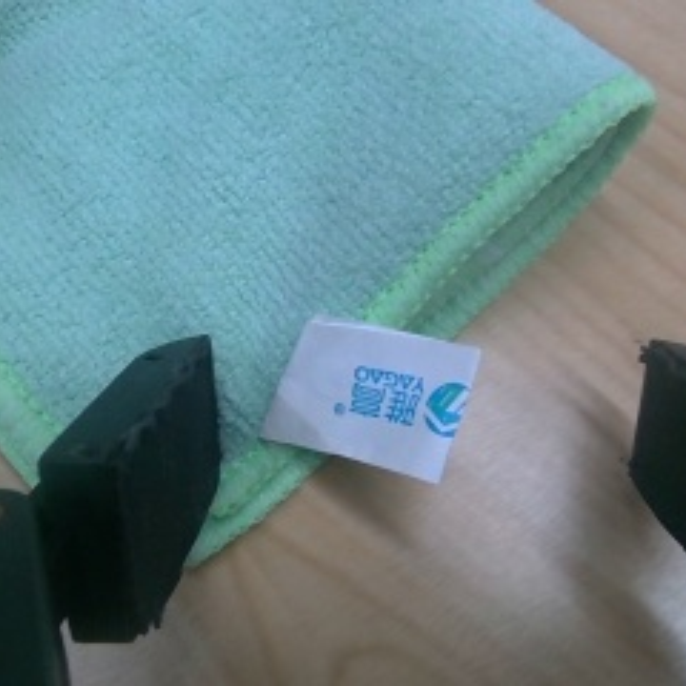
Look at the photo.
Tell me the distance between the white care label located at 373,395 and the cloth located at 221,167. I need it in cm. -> 6
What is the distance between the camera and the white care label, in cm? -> 9
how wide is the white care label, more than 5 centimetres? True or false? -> false
